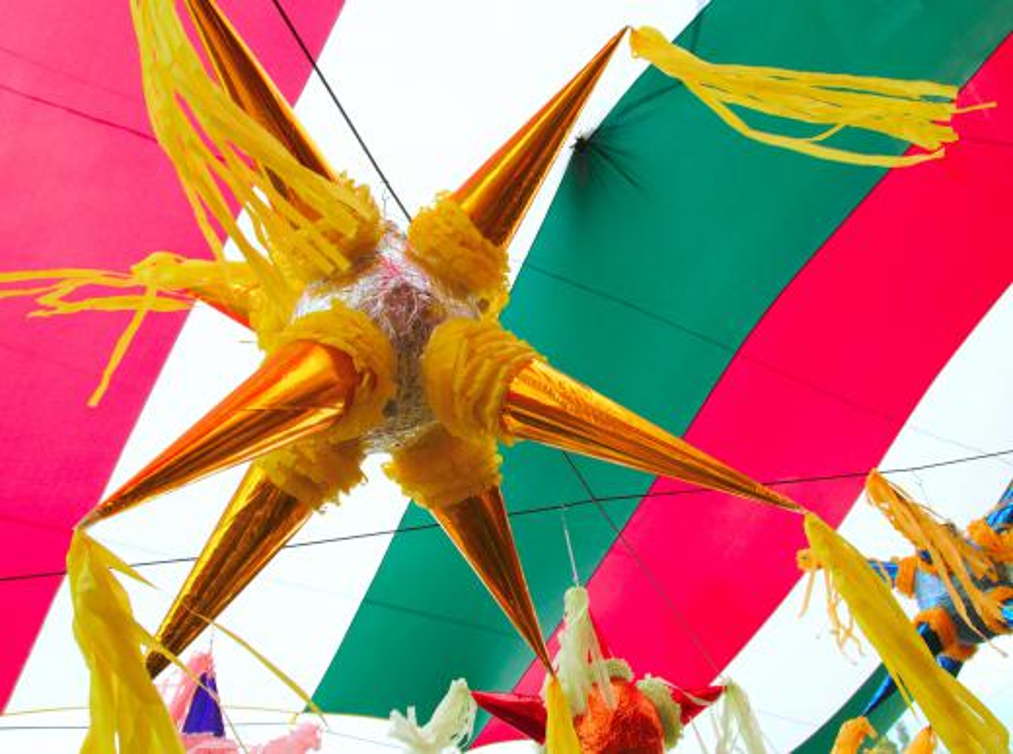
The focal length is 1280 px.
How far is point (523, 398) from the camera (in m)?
1.239
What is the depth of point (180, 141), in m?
1.089
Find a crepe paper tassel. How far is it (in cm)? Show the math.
Position in the image: (813, 102)
Edges: (634, 55), (953, 133)
Apparent size = sqrt((953 - 634)^2 + (133 - 55)^2) = 328 px
True size ≈ 31.8 cm
Depth = focal length * true size / apparent size = 1280 * 31.8 / 328 = 124.1 cm
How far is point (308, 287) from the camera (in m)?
1.327
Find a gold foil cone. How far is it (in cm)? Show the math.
Position in the image: (612, 435)
Edges: (507, 392), (799, 509)
Apparent size = sqrt((799 - 507)^2 + (509 - 392)^2) = 315 px
True size ≈ 31.2 cm
Depth = focal length * true size / apparent size = 1280 * 31.2 / 315 = 126.8 cm
